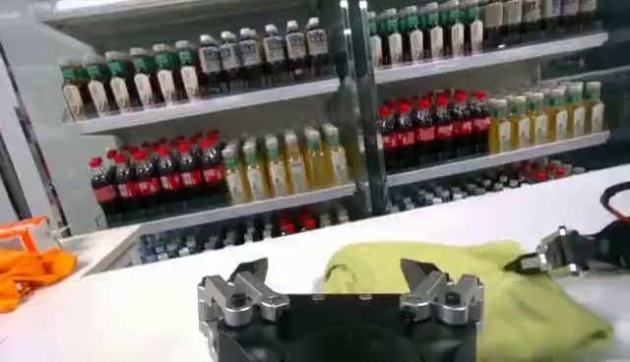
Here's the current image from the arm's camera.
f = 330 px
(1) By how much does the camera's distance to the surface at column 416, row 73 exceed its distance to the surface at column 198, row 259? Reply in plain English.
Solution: Along the depth axis, the surface at column 416, row 73 lies beyond the surface at column 198, row 259 by 516mm.
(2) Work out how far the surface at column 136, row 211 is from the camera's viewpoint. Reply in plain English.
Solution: The scene depth at the surface at column 136, row 211 is 1092mm.
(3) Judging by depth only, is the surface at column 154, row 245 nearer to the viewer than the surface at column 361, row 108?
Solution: no
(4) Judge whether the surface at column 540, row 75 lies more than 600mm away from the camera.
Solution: yes
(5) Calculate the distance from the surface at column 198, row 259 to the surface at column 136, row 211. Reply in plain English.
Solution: The actual distance between the surface at column 198, row 259 and the surface at column 136, row 211 is close to 648mm.
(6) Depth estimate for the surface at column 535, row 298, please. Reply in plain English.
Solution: Looking through the camera, the surface at column 535, row 298 is about 309mm away.
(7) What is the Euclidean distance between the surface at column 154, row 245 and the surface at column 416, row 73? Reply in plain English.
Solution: Straight-line distance, the surface at column 154, row 245 to the surface at column 416, row 73: 1163mm.
